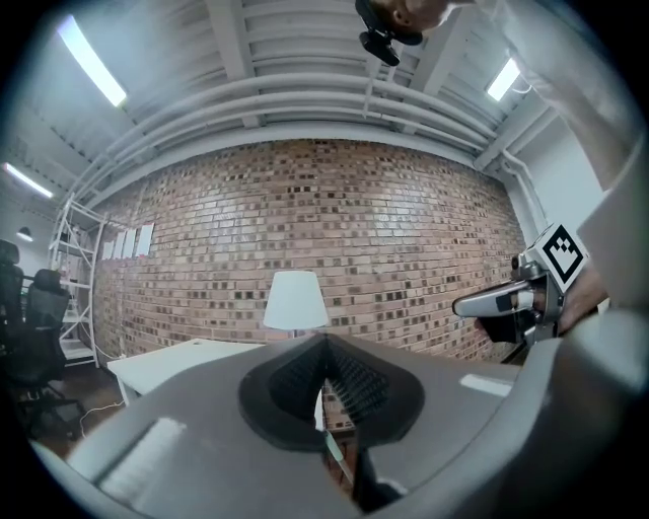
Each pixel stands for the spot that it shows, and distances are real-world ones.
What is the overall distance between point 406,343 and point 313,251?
854mm

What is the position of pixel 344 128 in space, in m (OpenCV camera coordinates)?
(0.211, -1.334, 1.268)

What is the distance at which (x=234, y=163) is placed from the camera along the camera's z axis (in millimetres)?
1092

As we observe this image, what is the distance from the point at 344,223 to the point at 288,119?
1.474 metres

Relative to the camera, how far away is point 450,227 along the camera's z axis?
1083mm

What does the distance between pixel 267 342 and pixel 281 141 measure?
1623mm

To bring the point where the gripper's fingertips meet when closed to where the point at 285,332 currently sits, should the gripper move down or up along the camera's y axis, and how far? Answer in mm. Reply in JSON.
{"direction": "down", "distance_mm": 385}

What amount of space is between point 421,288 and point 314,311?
34.07 inches

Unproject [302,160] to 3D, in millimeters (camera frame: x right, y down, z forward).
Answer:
(-171, -811, 1125)

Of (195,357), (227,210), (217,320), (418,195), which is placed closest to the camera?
(195,357)

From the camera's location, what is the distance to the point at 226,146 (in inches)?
45.01

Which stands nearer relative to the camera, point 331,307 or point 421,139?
point 331,307

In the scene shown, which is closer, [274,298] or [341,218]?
[274,298]

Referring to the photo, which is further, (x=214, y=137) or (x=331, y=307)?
(x=214, y=137)

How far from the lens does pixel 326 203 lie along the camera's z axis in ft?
3.406

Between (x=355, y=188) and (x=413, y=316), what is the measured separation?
1012 mm

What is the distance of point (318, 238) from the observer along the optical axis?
0.975 metres

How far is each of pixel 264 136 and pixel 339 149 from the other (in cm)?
74.4

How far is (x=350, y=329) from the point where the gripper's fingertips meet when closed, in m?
0.853

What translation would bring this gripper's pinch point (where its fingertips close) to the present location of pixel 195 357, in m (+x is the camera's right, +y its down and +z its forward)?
(-0.604, 0.406, 0.400)

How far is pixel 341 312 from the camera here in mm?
881

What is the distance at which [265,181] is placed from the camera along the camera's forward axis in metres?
1.055

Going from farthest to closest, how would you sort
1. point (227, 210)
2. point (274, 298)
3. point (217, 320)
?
point (227, 210) > point (217, 320) > point (274, 298)

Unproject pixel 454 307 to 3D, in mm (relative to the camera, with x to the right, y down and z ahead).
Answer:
(182, 68, 168)

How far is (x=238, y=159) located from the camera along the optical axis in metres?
1.104

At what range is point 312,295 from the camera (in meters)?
0.466

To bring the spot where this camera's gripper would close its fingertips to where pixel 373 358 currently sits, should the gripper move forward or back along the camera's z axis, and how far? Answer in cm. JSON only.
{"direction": "back", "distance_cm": 4.3}
